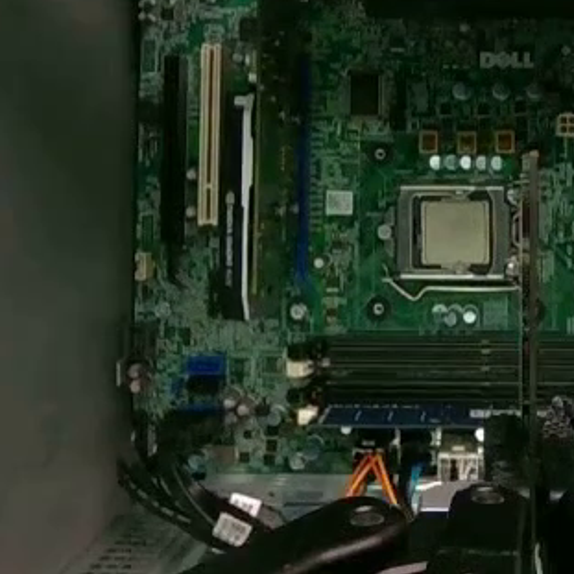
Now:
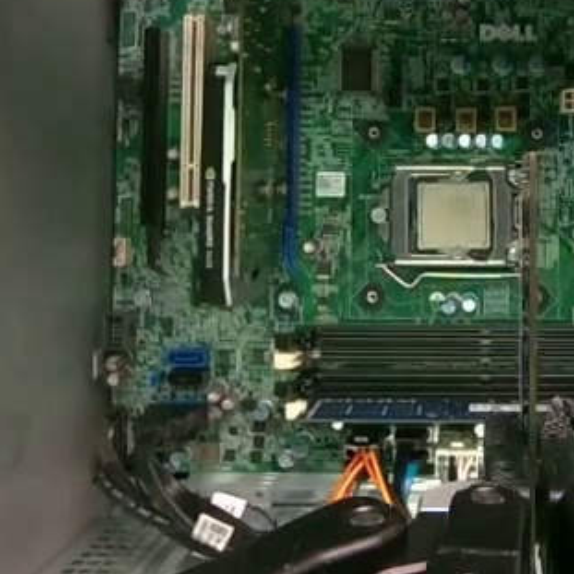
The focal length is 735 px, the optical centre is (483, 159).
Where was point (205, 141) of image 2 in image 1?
[223, 164]
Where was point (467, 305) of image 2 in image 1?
[468, 317]
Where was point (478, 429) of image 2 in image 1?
[479, 433]
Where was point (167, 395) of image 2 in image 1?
[185, 401]
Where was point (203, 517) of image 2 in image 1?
[223, 516]
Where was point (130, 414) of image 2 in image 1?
[150, 418]
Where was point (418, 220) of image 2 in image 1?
[421, 237]
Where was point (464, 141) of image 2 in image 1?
[465, 162]
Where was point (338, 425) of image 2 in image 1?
[347, 430]
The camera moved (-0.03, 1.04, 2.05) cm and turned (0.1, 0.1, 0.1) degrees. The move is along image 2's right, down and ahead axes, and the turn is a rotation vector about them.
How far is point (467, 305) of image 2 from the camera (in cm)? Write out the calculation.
Same point in image 1: (468, 317)
Lens distortion: small
With the camera's turn undone = (468, 317) rotated by (-0.1, -0.1, -0.1) degrees = (467, 318)
Shift in y = 318 - 305 = 13 px
Pixels from centre = 318 - 159 = 159 px
Depth = (focal length * move down - pixels from centre * move ahead) / shift = (735 * 1.04 - 159 * 2.05) / 13 = (764.4 - 325.95) / 13 = 438.45 / 13 = 33.7 cm
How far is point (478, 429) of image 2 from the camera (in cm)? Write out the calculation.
Same point in image 1: (479, 433)
Lens distortion: small
With the camera's turn undone = (479, 433) rotated by (-0.1, -0.1, -0.1) degrees = (478, 434)
Shift in y = 434 - 429 = 5 px, too small to triangulate
Depth ≈ 32.4 cm
